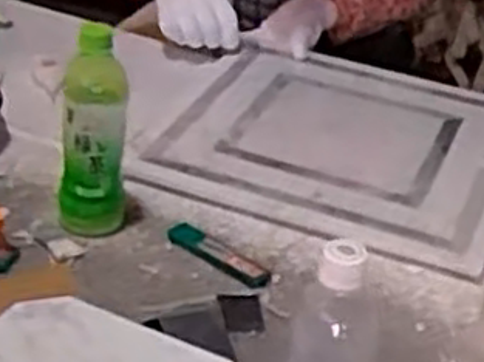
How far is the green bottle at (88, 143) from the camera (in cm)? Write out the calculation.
Endpoints: (96, 23), (89, 237)
Real size: about 20.8 cm
Size in the image = sqrt((96 - 89)^2 + (237 - 23)^2) = 214 px
Focal length: about 1070 px
Distance from the camera = focal length * real size / size in the image = 1070 * 20.8 / 214 = 104.0 cm
